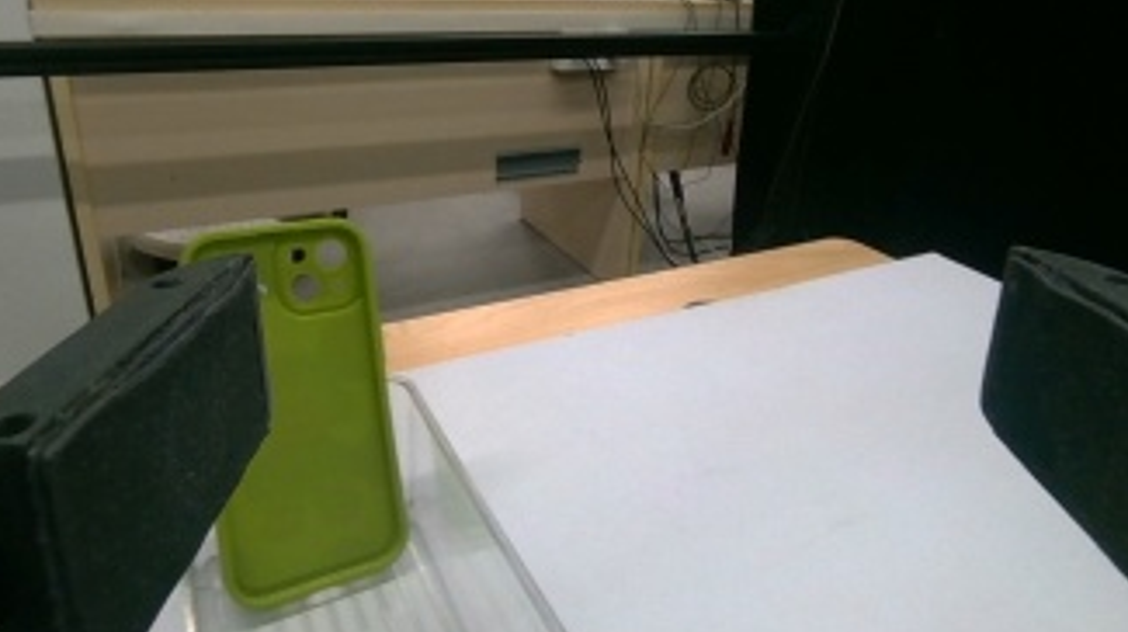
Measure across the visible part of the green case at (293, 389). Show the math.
Real span ~ 15.3 cm
Endpoints: (272, 227), (320, 589)
Span in pixels = sqrt((320 - 272)**2 + (589 - 227)**2) = 365 px
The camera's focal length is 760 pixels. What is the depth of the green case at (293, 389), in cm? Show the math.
Depth = focal length * real span / span in pixels = 760 * 15.3 / 365 = 31.9 cm
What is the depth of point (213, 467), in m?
0.08
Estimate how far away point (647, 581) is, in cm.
33.5
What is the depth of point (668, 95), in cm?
182.2
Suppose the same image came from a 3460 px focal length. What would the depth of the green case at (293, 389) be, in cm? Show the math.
Depth = focal length * real span / span in pixels = 3460 * 15.3 / 365 = 145.0 cm
